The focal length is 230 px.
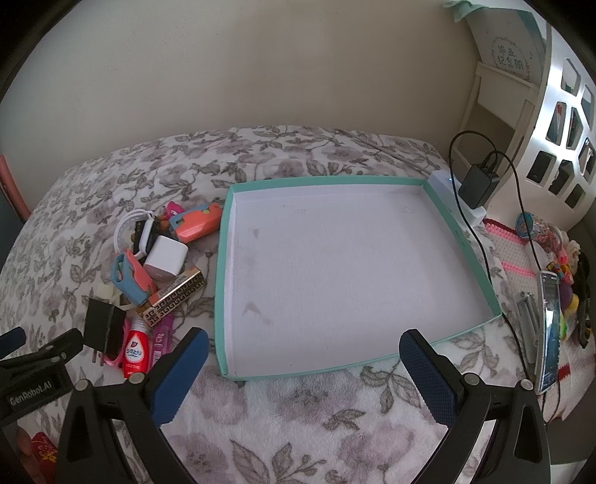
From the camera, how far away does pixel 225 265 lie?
0.233 m

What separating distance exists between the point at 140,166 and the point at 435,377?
1.900 ft

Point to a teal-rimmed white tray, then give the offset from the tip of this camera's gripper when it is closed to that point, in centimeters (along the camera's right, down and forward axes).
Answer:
(219, 297), offset (-7.6, -0.5, 6.8)

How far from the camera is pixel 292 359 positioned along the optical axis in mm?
190

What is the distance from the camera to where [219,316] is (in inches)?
7.33

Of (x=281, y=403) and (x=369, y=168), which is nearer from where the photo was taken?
(x=281, y=403)

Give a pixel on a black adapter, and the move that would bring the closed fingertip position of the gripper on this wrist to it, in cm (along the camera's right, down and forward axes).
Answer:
[476,185], offset (25.7, -15.0, 12.4)

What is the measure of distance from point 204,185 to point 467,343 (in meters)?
0.420

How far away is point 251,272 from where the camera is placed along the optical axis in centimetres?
23.9

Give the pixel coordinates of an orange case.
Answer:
(197,225)

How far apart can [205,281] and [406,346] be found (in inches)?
8.30

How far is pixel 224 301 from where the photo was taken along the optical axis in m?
0.210

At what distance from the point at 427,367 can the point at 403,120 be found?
0.587m

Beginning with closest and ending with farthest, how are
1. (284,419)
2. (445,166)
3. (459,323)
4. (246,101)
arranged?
(284,419) → (459,323) → (445,166) → (246,101)

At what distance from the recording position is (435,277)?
0.239m

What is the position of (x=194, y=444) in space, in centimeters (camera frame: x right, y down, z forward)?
(-9.6, 16.2, 13.8)

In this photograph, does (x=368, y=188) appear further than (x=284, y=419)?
Yes

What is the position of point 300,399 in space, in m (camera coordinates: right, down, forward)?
(-0.002, 0.117, 0.171)

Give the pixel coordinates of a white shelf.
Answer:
(551, 111)

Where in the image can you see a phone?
(549, 328)

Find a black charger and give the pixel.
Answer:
(102, 325)

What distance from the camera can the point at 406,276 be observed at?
239mm

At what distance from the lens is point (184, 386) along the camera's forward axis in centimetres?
7.4
